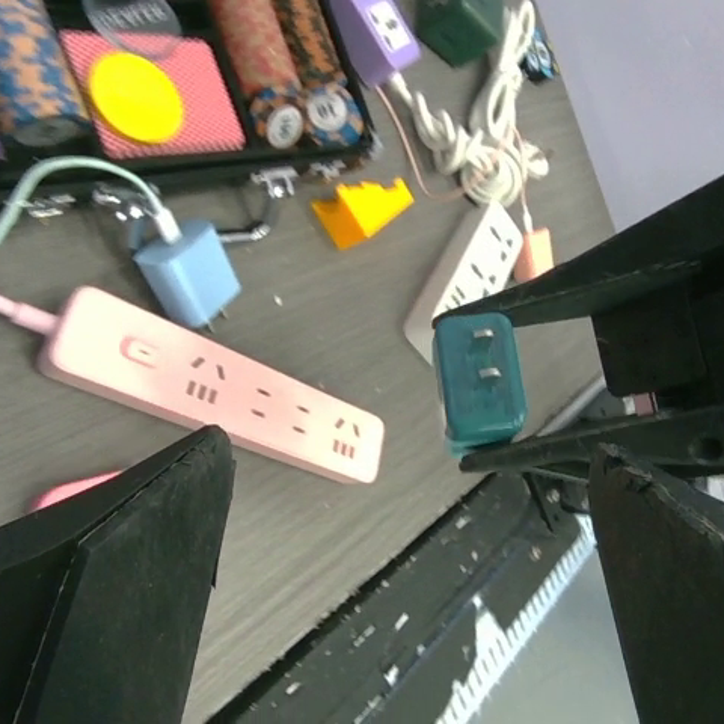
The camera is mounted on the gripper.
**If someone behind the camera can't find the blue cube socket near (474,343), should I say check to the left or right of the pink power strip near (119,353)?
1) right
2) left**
1

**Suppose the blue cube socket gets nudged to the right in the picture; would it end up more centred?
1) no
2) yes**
1

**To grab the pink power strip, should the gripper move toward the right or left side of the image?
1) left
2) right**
1

